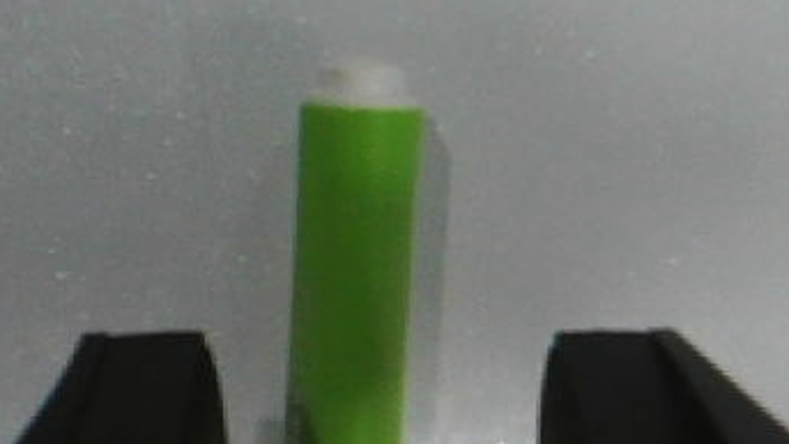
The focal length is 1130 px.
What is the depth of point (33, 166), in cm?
15.6
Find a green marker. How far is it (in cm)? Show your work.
Position in the image: (355, 371)
Opposite edges: (289, 379), (406, 384)
Size in pixels = √((406 − 289)² + (384 − 379)²) = 117 px
True size ≈ 1.5 cm
Depth = focal length × true size ÷ size in pixels = 1130 × 1.5 ÷ 117 = 14.5 cm
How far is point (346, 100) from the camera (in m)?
0.16
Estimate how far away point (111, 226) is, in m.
0.16
